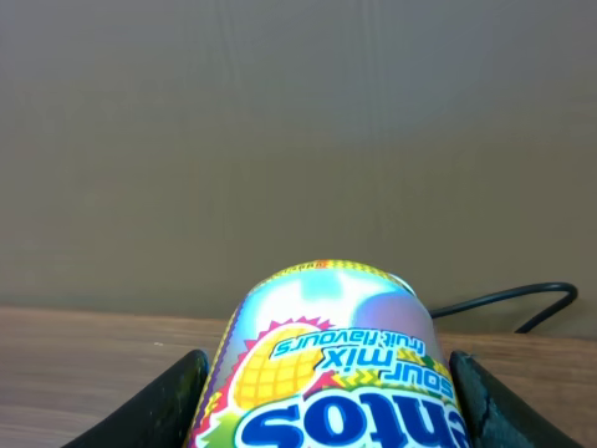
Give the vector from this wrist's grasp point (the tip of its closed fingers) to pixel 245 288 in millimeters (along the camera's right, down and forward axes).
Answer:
(-50, 18, 243)

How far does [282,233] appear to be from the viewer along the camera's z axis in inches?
11.77

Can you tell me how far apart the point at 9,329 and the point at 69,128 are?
0.220m

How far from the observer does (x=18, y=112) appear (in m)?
0.325

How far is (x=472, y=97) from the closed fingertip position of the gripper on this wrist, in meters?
0.179

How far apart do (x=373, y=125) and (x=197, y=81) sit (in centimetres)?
11.7

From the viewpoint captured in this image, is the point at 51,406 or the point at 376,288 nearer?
the point at 376,288

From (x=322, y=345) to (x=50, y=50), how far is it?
310 millimetres

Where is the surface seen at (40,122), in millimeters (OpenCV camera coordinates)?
(-197, -78, 323)

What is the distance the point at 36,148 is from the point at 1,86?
4.9 cm

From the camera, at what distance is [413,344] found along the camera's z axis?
0.076 meters

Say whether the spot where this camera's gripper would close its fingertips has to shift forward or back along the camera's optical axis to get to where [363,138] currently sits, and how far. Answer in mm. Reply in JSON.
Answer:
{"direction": "forward", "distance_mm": 149}

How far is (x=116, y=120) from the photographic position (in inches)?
11.75

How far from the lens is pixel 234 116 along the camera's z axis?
0.266 m

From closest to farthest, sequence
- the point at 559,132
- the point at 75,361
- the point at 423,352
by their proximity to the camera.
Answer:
the point at 423,352 < the point at 559,132 < the point at 75,361

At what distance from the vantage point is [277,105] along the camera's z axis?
0.827ft

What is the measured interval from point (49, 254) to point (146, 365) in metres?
0.163

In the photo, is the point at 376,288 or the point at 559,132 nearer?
the point at 376,288

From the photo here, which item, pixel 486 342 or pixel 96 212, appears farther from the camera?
pixel 96 212

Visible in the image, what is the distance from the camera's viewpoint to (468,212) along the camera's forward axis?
9.57 inches

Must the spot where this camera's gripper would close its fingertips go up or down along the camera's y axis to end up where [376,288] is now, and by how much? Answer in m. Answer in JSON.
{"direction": "up", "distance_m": 0.020}

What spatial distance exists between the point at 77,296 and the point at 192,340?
15.6cm

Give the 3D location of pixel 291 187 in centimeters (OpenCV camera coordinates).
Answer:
(-0.4, -2.5, 27.8)

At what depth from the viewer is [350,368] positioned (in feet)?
0.223

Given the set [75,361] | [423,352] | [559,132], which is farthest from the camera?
[75,361]

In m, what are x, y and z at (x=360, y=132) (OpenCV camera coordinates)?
(0.038, -0.055, 0.243)

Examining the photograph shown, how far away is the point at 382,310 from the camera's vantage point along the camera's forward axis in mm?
81
